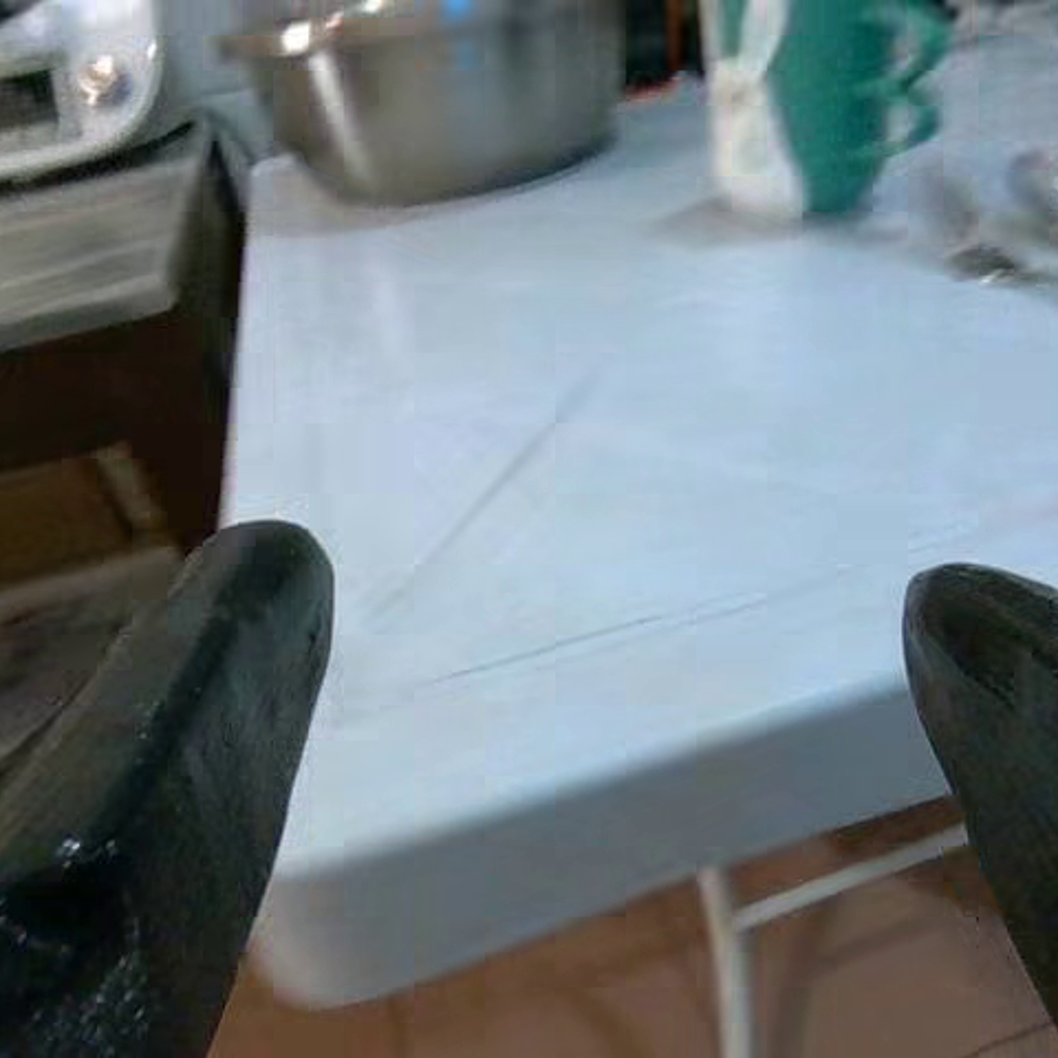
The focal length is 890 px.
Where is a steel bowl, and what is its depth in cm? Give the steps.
Pixel: (406, 126)
Edge pixels: (267, 102), (616, 102)
Apparent size = 616 - 267 = 349 px
Actual size ≈ 21.4 cm
Depth = focal length · actual size / apparent size = 890 · 21.4 / 349 = 54.6 cm
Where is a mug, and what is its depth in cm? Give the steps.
Pixel: (807, 76)
Edge pixels: (713, 109), (937, 109)
Apparent size = 937 - 713 = 224 px
Actual size ≈ 9.1 cm
Depth = focal length · actual size / apparent size = 890 · 9.1 / 224 = 36.2 cm
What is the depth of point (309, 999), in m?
0.17
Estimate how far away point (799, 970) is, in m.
0.85
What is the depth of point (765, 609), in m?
0.20
